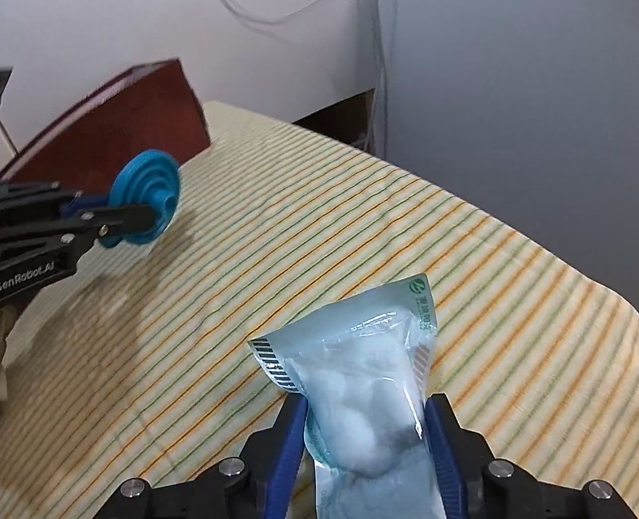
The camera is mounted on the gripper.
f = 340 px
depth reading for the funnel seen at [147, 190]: 18.5 centimeters
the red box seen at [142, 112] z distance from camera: 25.0 centimeters
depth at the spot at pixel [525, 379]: 11.8 centimeters
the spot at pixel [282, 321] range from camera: 15.9 centimeters
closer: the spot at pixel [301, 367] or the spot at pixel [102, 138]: the spot at pixel [301, 367]
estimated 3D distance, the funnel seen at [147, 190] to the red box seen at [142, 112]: 12.1 centimeters
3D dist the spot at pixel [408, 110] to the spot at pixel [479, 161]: 17.6 centimeters
